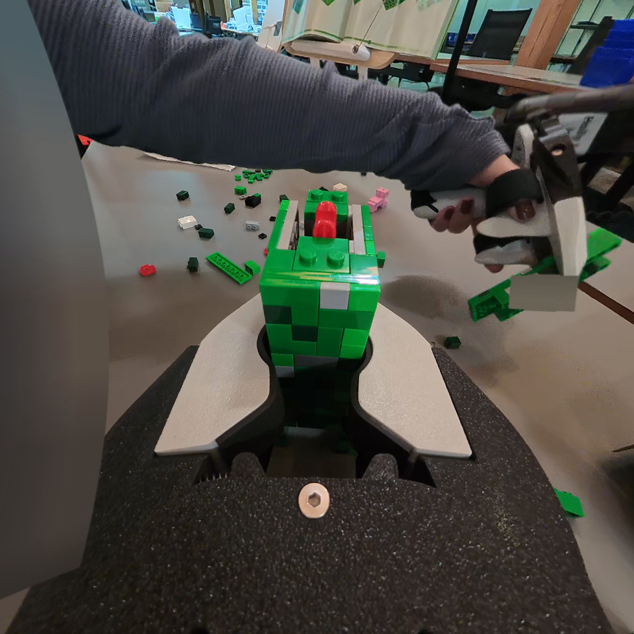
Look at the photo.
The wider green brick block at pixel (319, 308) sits 7.6 cm from the camera.
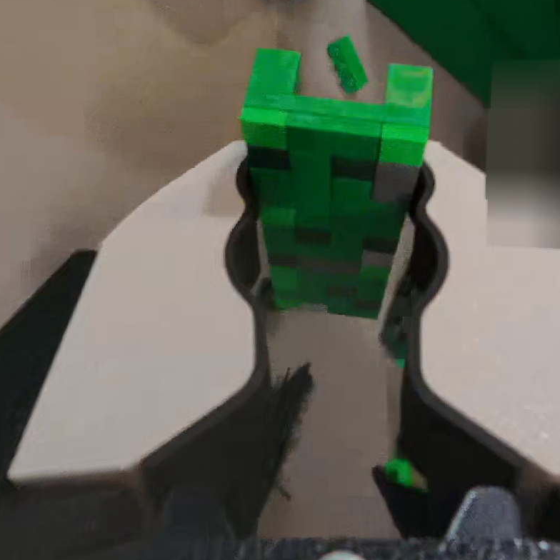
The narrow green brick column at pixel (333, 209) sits 11.8 cm from the camera.
